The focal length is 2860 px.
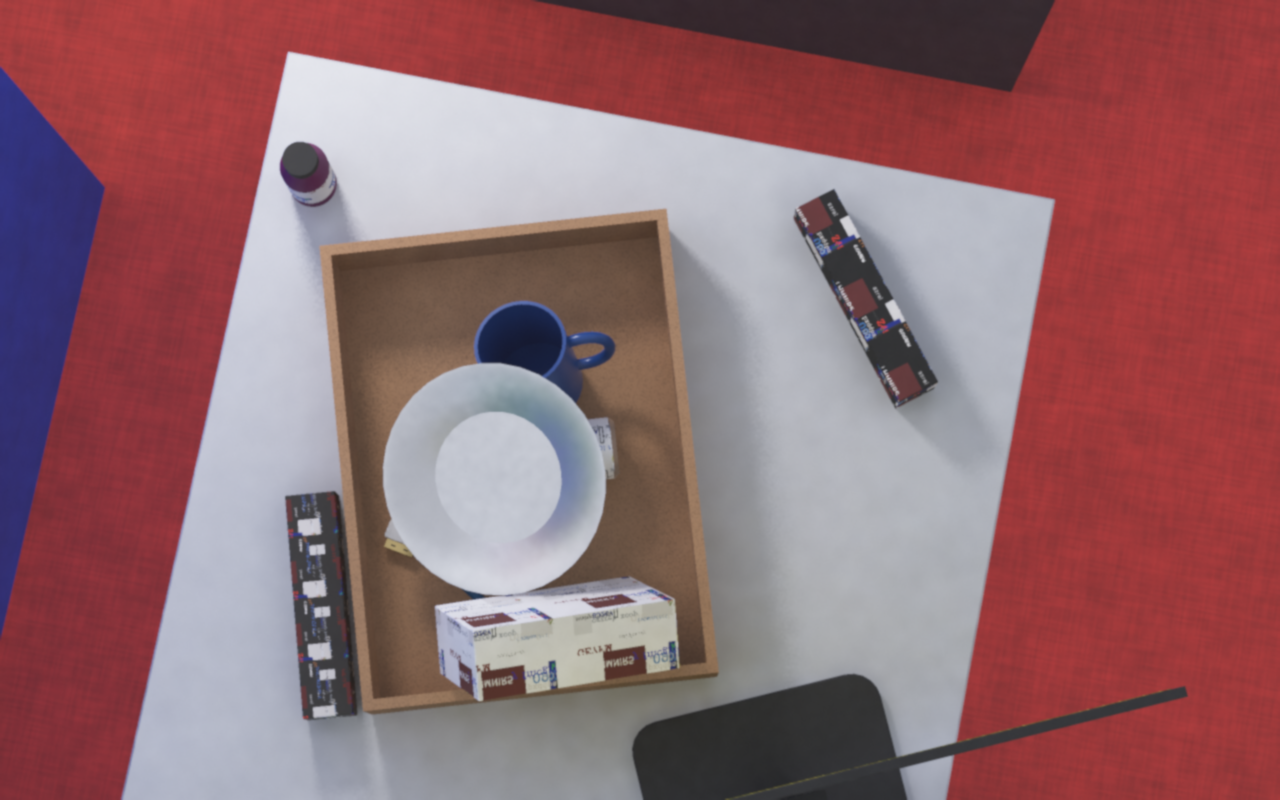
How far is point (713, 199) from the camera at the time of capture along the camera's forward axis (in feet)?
8.333

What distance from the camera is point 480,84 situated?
3473 millimetres

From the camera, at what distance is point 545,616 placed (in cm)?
234.4

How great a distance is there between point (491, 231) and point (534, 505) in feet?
0.788

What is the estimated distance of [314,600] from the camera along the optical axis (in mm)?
2453

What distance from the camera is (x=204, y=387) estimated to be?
11.223ft

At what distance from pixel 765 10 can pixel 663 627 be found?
1163 mm

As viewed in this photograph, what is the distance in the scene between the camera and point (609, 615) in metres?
2.354

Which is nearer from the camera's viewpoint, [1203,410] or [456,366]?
[456,366]

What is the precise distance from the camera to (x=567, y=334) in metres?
2.520

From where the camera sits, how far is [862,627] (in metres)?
2.483

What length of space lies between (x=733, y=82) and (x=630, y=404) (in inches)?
41.11

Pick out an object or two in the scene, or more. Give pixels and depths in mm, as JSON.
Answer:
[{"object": "box", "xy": [321, 606], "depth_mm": 2452}]

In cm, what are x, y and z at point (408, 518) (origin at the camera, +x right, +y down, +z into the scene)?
(-19.7, 10.1, 244.3)

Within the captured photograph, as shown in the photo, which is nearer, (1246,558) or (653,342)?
(653,342)

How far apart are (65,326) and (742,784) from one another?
4.215ft

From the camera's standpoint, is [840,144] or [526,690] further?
[840,144]

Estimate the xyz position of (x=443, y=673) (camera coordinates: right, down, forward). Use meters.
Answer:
(-0.165, 0.230, 2.410)
